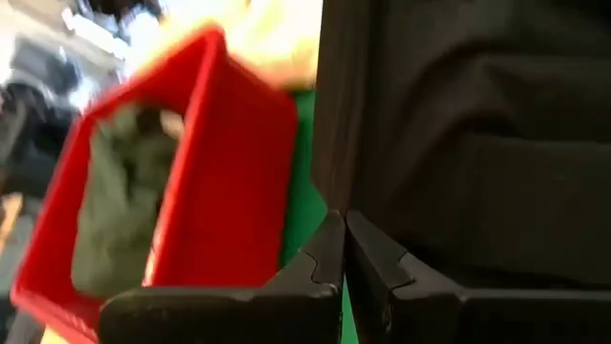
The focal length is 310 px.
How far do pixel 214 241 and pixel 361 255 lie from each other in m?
0.332

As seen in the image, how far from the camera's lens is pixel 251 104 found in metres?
0.481

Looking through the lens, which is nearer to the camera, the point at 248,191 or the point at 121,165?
the point at 248,191

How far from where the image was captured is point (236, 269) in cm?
40.0

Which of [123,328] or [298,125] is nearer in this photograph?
[123,328]

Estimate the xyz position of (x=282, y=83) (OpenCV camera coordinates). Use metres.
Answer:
(-0.052, -0.180, 0.607)

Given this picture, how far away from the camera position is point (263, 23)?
609mm

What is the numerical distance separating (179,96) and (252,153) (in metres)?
0.288

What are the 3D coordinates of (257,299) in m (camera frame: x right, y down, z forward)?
(-0.006, 0.014, 0.035)

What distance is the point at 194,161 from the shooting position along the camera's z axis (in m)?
0.369

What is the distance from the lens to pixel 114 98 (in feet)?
2.217

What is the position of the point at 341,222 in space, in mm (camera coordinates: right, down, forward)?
(10, 14, 95)

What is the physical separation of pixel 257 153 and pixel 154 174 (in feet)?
0.916

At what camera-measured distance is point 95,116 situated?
730 millimetres

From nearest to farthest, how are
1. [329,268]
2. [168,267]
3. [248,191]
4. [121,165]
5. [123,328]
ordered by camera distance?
1. [123,328]
2. [329,268]
3. [168,267]
4. [248,191]
5. [121,165]

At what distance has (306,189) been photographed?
0.533 meters

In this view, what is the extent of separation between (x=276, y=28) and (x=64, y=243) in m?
0.662

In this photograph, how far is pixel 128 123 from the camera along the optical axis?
0.631m

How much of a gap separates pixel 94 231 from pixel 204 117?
0.405m

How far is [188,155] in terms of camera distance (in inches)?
14.35

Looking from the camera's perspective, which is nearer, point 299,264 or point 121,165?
point 299,264

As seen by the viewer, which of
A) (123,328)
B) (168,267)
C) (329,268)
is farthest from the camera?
(168,267)

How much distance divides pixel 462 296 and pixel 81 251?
77.4cm
